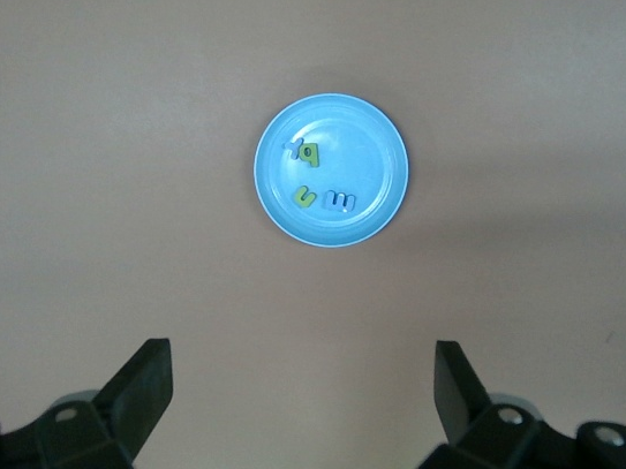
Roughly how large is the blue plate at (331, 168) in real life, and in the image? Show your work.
True size ≈ 20.1 cm
Edge pixels: (330, 93), (330, 247)
Size in the image = 247 − 93 = 154 px
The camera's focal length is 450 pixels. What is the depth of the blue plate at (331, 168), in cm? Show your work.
Distance = focal length × true size ÷ size in the image = 450 × 20.1 ÷ 154 = 58.7 cm
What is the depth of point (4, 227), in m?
0.625
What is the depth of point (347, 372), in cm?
64.6
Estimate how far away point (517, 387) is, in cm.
64.4
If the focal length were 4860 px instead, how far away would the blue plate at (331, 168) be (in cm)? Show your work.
Distance = focal length × true size ÷ size in the image = 4860 × 20.1 ÷ 154 = 634.3 cm
